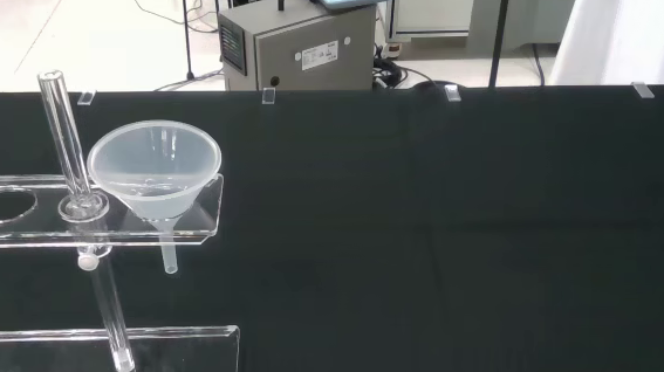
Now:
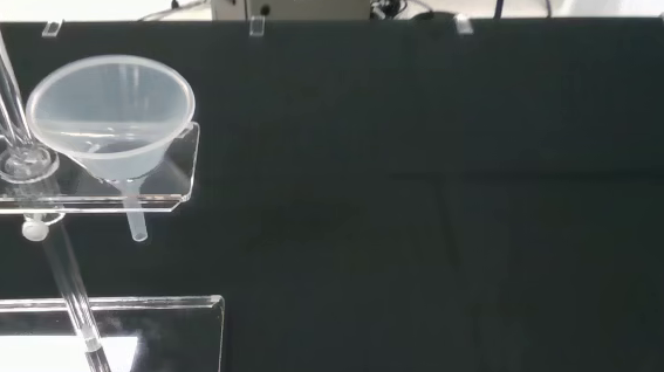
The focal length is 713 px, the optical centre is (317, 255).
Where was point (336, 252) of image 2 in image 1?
[338, 289]
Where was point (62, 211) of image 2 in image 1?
[110, 244]
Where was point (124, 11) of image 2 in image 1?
[143, 82]
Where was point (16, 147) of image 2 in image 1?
[76, 194]
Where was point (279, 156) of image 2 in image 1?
[287, 207]
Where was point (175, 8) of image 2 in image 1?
[190, 79]
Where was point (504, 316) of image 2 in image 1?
[484, 343]
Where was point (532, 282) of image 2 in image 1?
[510, 315]
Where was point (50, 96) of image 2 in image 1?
[106, 152]
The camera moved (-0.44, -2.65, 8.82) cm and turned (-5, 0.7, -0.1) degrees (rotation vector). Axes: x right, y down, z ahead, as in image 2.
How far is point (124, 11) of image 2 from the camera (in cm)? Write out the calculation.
In image 1: (143, 82)
Lens distortion: small
Without the rotation = (143, 82) rotated by (5, -0.7, 0.1) degrees = (130, 14)
Disparity in x = 130 - 124 = 6 px, too small to triangulate
Estimated depth ≈ 247.7 cm
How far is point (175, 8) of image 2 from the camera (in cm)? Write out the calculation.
In image 1: (190, 79)
Lens distortion: small
Without the rotation = (190, 79) rotated by (5, -0.7, 0.1) degrees = (178, 11)
Disparity in x = 178 - 175 = 3 px, too small to triangulate
Estimated depth ≈ 248.2 cm
